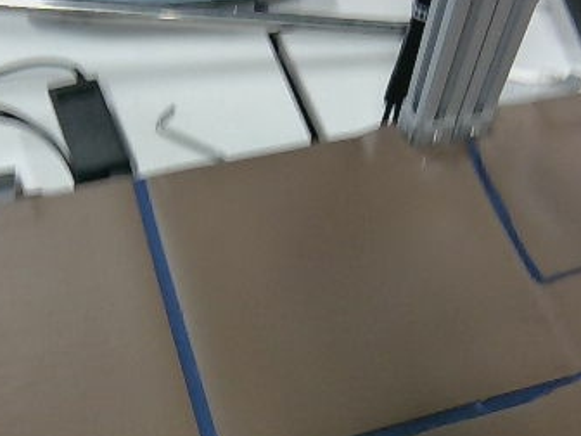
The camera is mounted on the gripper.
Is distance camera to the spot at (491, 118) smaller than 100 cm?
yep
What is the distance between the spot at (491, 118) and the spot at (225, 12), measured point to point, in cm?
around 25.8 cm
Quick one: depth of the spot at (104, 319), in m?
around 0.500 m
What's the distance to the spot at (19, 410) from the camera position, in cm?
around 46.8 cm
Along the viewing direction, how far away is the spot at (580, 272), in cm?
around 53.9 cm
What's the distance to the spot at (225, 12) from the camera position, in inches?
around 28.1 in
